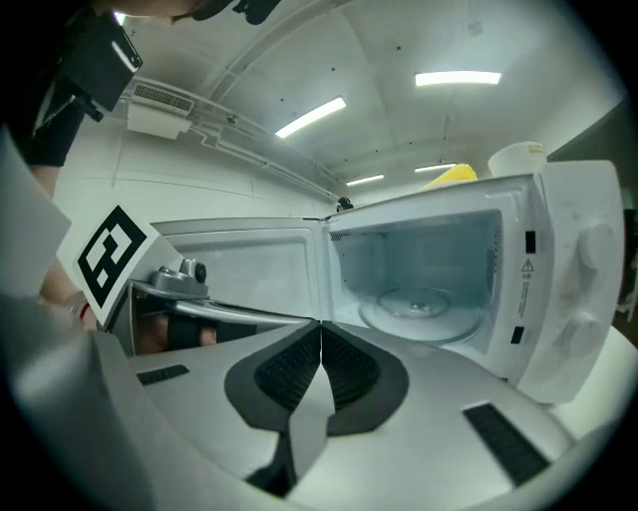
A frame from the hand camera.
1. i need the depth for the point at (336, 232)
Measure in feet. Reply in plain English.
The image puts the point at (336, 232) at a depth of 1.0ft.
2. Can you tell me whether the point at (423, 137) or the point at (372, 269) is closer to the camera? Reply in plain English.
Out of the point at (423, 137) and the point at (372, 269), closest to the camera is the point at (372, 269).
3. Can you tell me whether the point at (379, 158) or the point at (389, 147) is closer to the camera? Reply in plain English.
Looking at the point at (379, 158) and the point at (389, 147), what sits nearer the lens is the point at (389, 147).
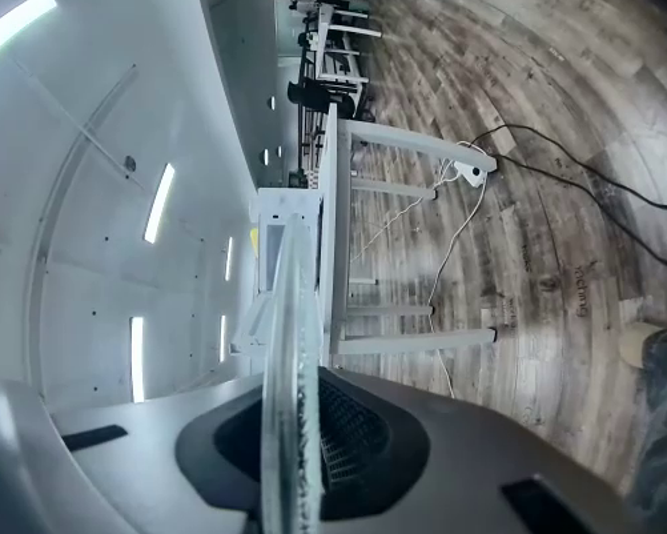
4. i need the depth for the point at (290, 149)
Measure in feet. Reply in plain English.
The image puts the point at (290, 149) at a depth of 15.9ft.
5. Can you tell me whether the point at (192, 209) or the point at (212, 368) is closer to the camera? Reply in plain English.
Out of the point at (192, 209) and the point at (212, 368), closest to the camera is the point at (192, 209).
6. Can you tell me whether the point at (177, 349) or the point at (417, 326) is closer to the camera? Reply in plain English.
Looking at the point at (177, 349) and the point at (417, 326), what sits nearer the lens is the point at (417, 326).
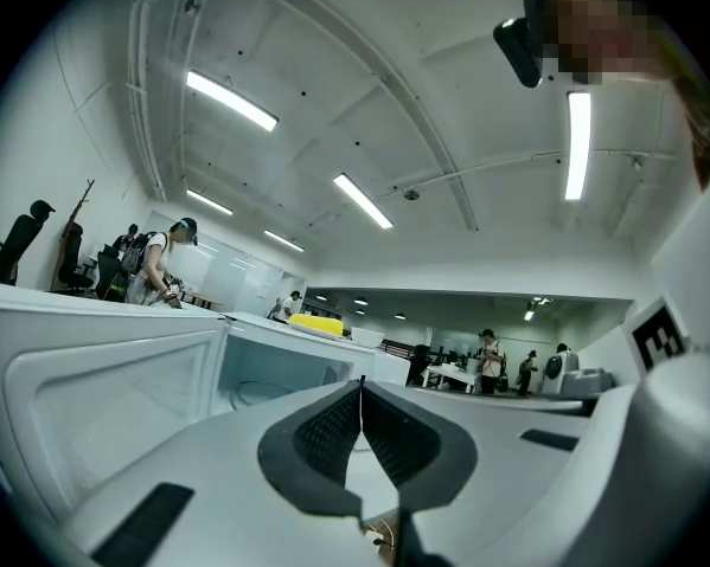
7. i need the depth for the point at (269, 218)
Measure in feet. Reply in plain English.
The image puts the point at (269, 218) at a depth of 16.3ft.
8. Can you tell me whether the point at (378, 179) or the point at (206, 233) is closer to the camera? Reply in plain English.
Out of the point at (378, 179) and the point at (206, 233), closest to the camera is the point at (378, 179).
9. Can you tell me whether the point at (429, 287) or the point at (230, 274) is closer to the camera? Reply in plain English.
Looking at the point at (429, 287) and the point at (230, 274), what sits nearer the lens is the point at (429, 287).
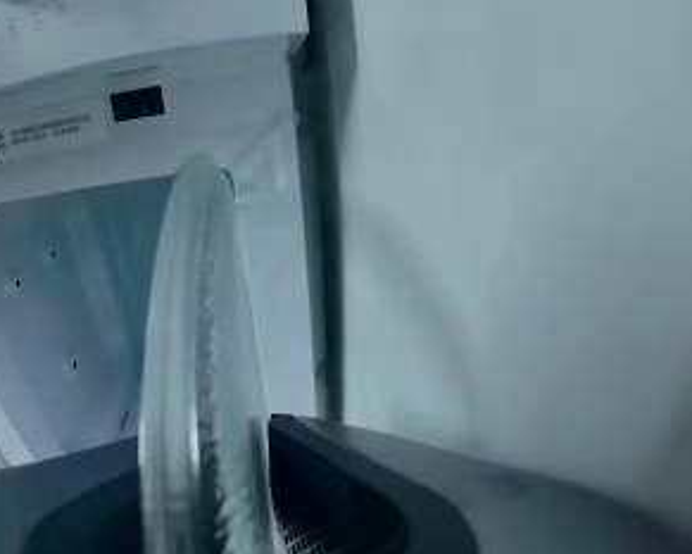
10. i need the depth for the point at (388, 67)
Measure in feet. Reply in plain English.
The image puts the point at (388, 67) at a depth of 0.3ft.
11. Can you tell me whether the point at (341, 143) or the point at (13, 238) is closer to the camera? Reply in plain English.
Out of the point at (341, 143) and the point at (13, 238), closest to the camera is the point at (341, 143).
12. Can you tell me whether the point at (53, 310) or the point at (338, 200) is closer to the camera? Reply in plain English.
Looking at the point at (53, 310) and the point at (338, 200), what sits nearer the lens is the point at (338, 200).
